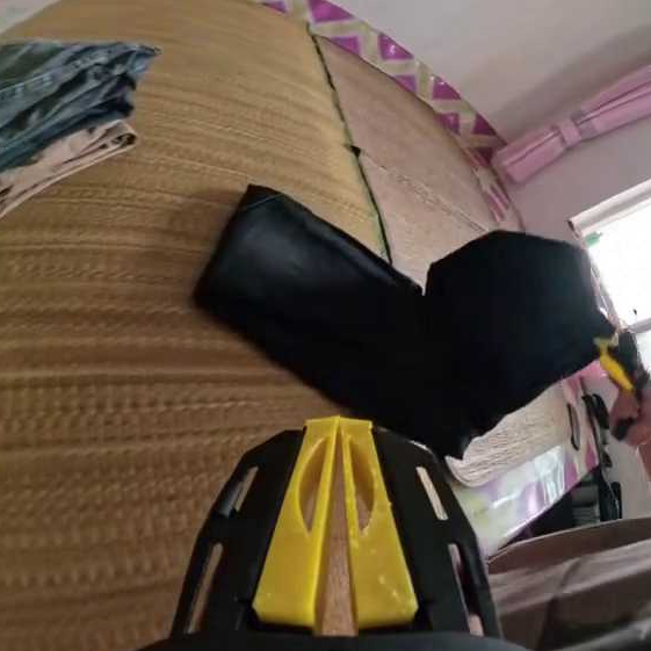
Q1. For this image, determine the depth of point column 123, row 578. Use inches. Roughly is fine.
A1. 11 inches

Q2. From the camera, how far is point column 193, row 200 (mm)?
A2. 599 millimetres

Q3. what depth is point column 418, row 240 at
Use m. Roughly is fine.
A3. 1.08 metres

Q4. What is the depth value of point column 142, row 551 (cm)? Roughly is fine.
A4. 30 centimetres

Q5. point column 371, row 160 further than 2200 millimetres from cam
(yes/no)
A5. No

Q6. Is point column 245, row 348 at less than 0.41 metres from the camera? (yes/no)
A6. No

